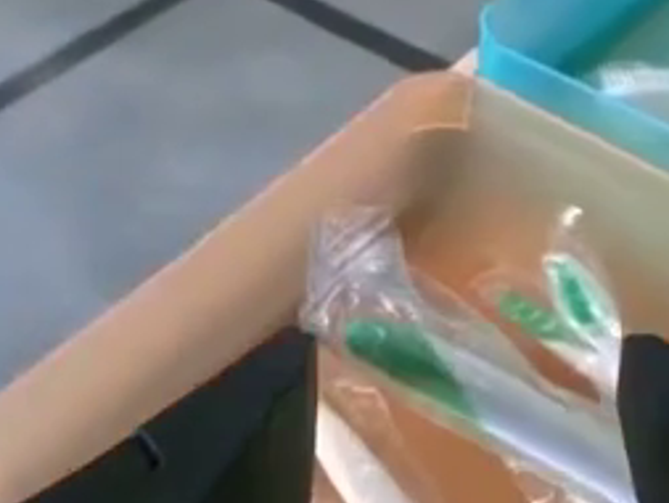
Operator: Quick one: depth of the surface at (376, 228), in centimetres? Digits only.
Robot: 28
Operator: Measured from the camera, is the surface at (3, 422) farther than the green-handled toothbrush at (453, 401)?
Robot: Nope
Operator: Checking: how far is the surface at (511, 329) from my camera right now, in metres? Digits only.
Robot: 0.27
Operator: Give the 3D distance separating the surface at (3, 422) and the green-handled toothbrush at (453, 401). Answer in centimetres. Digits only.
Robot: 12
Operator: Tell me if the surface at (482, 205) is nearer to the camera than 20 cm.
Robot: Nope
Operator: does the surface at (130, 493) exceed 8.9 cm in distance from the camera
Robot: Nope
